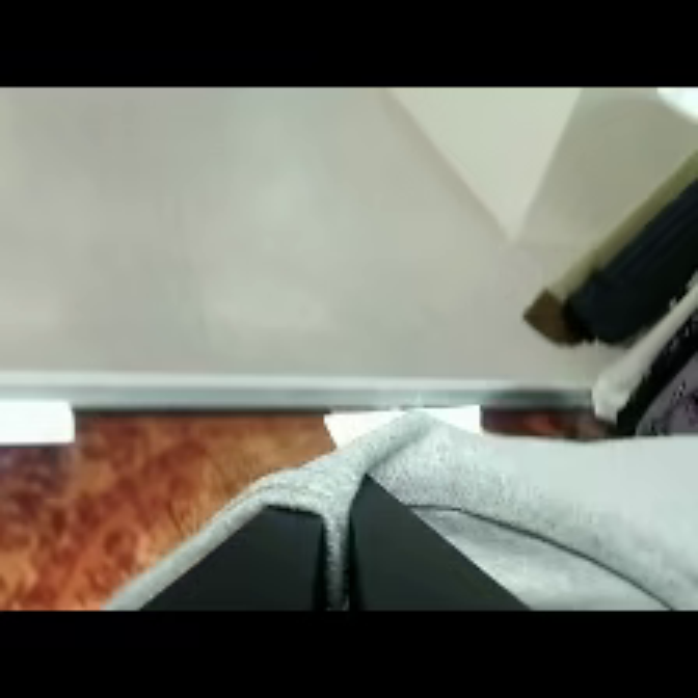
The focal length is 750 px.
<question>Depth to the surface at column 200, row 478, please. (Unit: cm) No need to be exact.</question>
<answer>91 cm</answer>
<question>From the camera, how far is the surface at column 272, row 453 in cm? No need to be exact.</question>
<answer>97 cm</answer>
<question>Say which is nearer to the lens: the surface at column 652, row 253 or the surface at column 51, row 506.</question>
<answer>the surface at column 51, row 506</answer>
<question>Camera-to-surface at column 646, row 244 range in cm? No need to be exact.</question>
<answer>97 cm</answer>
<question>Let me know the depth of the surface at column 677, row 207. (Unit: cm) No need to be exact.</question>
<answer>94 cm</answer>
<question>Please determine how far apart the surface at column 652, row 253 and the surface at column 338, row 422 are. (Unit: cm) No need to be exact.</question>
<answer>47 cm</answer>
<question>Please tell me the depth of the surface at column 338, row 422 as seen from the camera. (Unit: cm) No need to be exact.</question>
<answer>105 cm</answer>
